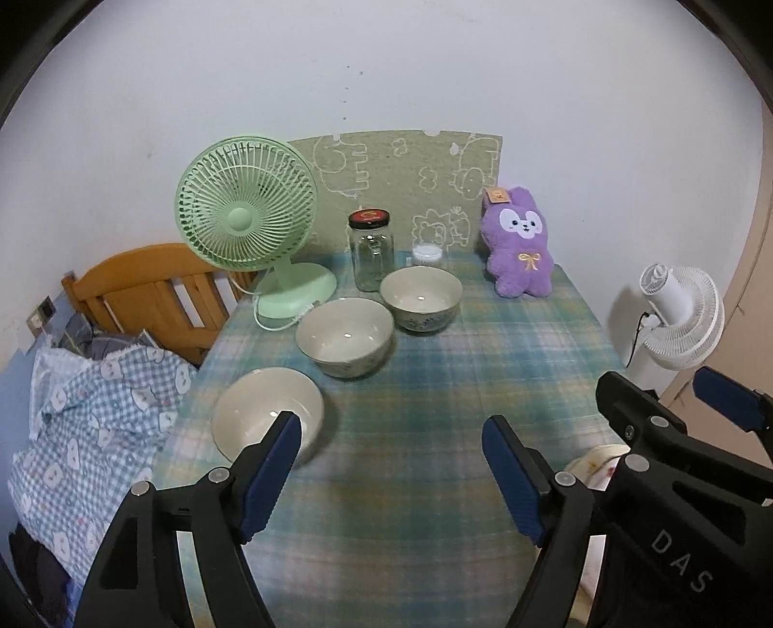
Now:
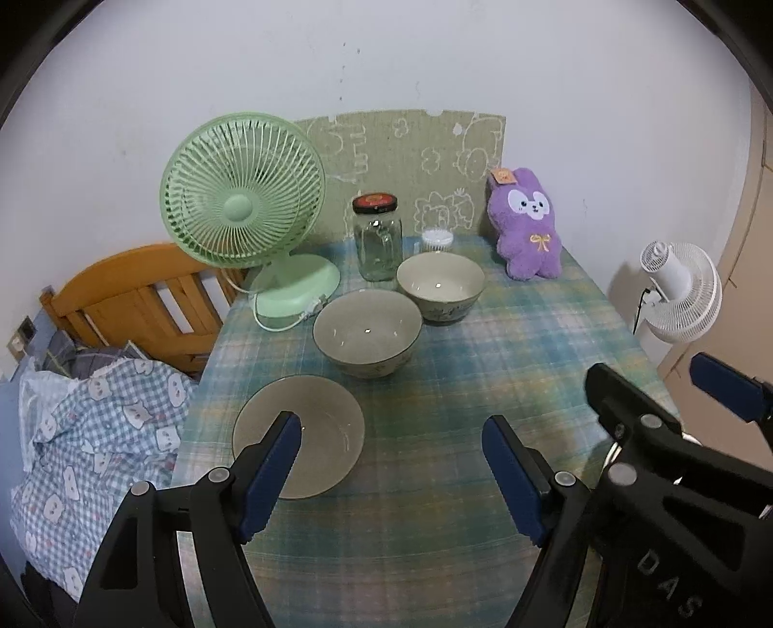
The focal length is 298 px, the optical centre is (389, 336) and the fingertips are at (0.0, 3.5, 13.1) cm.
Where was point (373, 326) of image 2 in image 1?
[351, 331]
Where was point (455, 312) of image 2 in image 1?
[430, 323]
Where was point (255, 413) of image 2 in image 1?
[235, 398]
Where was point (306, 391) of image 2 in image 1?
[277, 382]
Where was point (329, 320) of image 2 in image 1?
[311, 323]
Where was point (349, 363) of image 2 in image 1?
[320, 361]
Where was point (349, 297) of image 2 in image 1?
[332, 304]
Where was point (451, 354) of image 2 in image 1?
[425, 363]
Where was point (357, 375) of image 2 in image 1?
[332, 373]
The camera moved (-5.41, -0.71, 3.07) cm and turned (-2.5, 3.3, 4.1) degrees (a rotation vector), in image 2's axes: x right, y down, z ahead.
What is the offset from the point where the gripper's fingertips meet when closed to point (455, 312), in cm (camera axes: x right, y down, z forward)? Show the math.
Match in image 1: (430, 323)
Lens distortion: small
With the camera's turn undone = (430, 323) rotated by (2.5, -3.3, -4.1) degrees = (411, 308)
Shift in x = 411 - 455 = -44 px
Pixels from centre = 411 - 389 = 22 px
Depth = (focal length * move right - pixels from centre * move ahead) / shift = (298 * (-5.41) - 22 * 3.07) / (-44) = (-1612.18 - 67.54) / (-44) = -1679.72 / (-44) = 38.2 cm
Right of the camera ≈ 8.6 cm
Down from the camera ≈ -3.2 cm
From the fingertips = (right, down, depth) - fingertips = (8.6, -3.2, 38.2) - (0.0, 3.5, 13.1) = (8.6, -6.7, 25.1) cm
Between the fingers? no
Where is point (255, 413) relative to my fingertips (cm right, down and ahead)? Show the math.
Match in image 1: (235, 398)
Lens distortion: too large to triangulate
Estimated depth ≈ 25.9 cm
Right of the camera ≈ -12.9 cm
Down from the camera ≈ 7.3 cm
From the fingertips = (right, down, depth) - fingertips = (-12.9, 7.3, 25.9) - (0.0, 3.5, 13.1) = (-12.9, 3.8, 12.8) cm
Between the fingers? no
